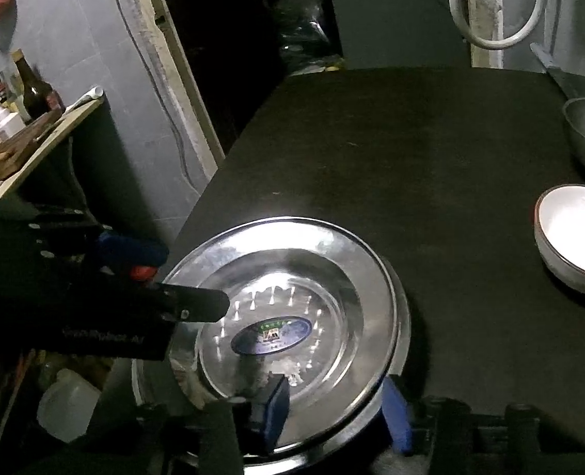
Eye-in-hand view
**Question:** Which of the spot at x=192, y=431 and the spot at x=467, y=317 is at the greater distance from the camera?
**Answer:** The spot at x=467, y=317

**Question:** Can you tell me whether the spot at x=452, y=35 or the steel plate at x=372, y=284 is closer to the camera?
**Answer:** The steel plate at x=372, y=284

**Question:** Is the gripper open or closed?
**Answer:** The gripper looks open, with its fingers spread apart.

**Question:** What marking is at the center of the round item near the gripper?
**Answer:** There is a dark oval sticker with a colorful logo at its center.

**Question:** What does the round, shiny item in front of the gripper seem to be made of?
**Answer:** Shiny metal, likely steel

